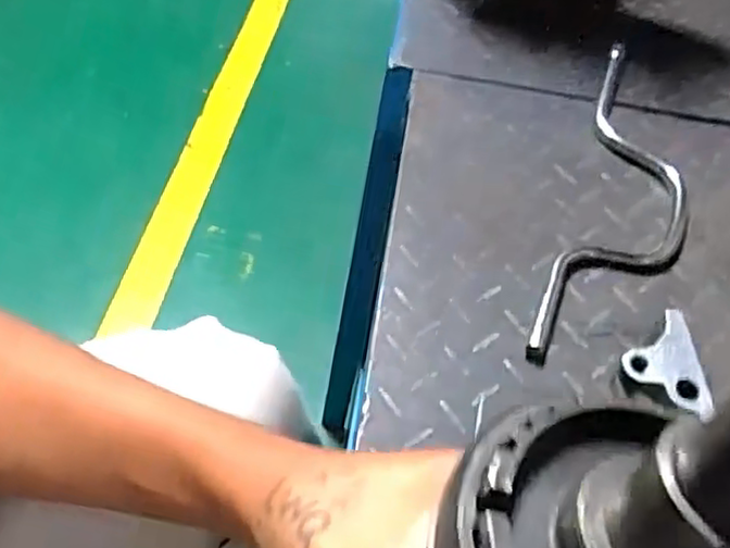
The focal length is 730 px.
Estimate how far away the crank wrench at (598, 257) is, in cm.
57.5
